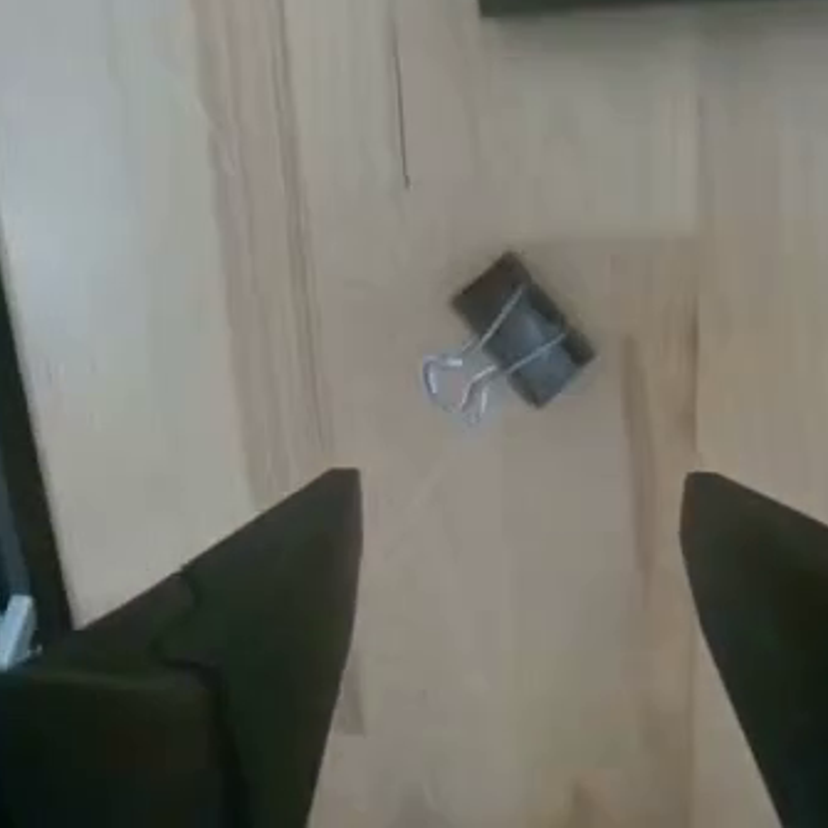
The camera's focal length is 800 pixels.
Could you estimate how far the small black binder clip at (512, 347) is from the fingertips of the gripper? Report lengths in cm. 8.1cm
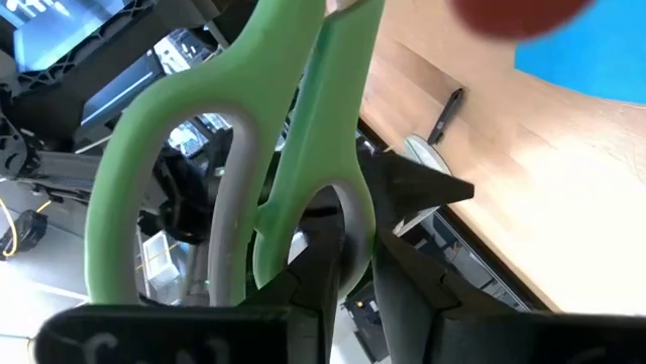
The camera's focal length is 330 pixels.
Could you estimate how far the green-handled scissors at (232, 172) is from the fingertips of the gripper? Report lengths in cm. 4.7cm
